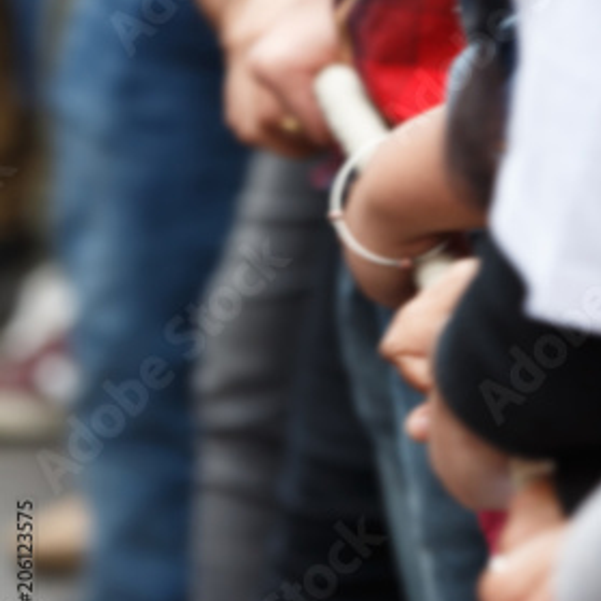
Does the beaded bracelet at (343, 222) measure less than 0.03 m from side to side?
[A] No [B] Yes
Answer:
A
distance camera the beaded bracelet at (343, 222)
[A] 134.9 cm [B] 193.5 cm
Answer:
B
